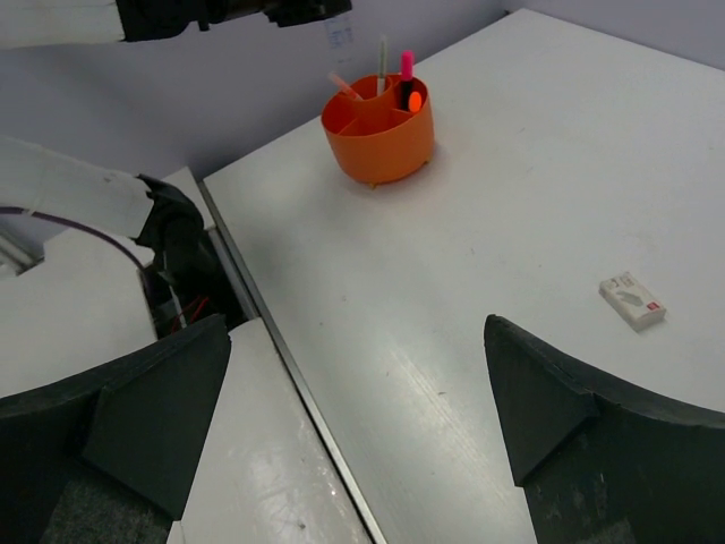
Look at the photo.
farther of pixel 164,442 and pixel 548,272: Pixel 548,272
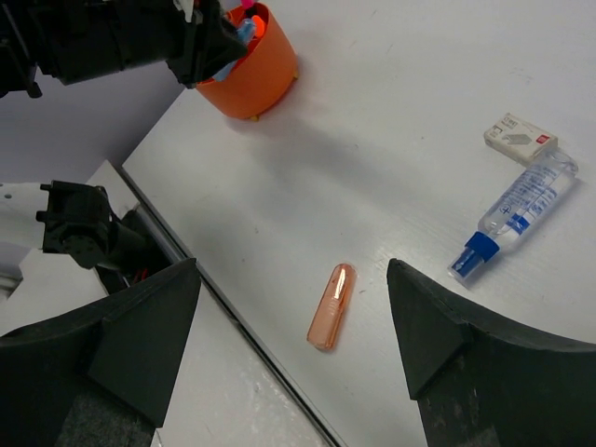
farther of pixel 494,419 and pixel 444,333: Pixel 444,333
